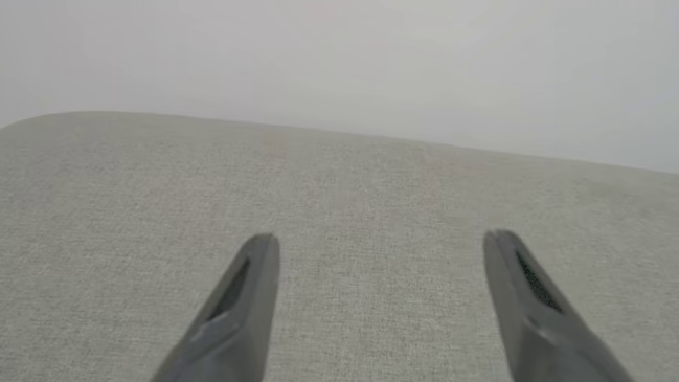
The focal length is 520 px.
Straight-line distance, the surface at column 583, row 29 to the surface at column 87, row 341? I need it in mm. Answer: 626 mm
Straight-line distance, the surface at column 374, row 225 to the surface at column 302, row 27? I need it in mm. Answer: 363 mm
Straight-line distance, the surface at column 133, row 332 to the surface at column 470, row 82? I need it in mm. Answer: 524 mm
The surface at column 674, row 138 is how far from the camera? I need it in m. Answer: 0.691 m
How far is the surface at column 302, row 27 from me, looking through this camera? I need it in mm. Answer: 635 mm
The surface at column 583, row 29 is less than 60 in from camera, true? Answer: yes
